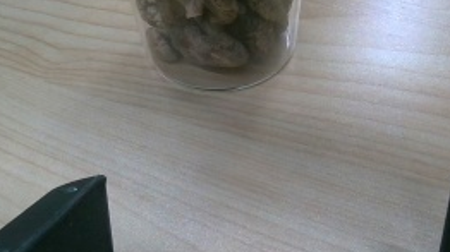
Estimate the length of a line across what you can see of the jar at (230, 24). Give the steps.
Real size ≈ 5.9 cm
Opposite edges: (138, 24), (296, 24)
Size in pixels = 296 - 138 = 158 px
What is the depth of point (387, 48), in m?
0.158
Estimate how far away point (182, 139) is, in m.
0.135
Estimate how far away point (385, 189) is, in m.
0.122
